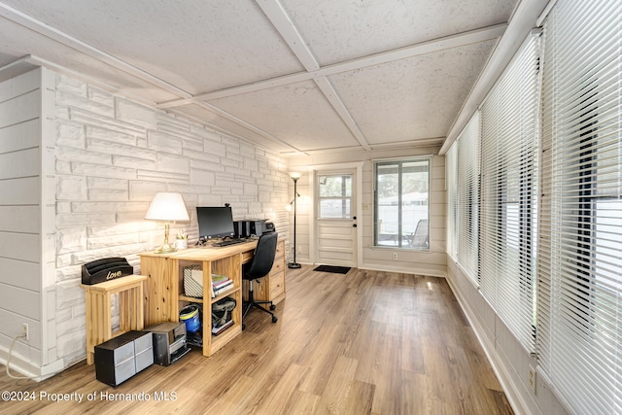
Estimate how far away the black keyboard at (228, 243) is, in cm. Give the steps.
Edges: (213, 245), (244, 239)
Real size ≈ 37.4 cm
Size in the image = √((244 - 213)² + (245 - 239)²) = 32 px
Focal length ≈ 240 px
Depth = focal length · real size / size in the image = 240 · 37.4 / 32 = 280.5 cm
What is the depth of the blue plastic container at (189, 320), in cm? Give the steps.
Edges: (191, 304), (191, 333)
Real size ≈ 26.8 cm
Size in the image = 333 - 304 = 29 px
Depth = focal length · real size / size in the image = 240 · 26.8 / 29 = 221.8 cm
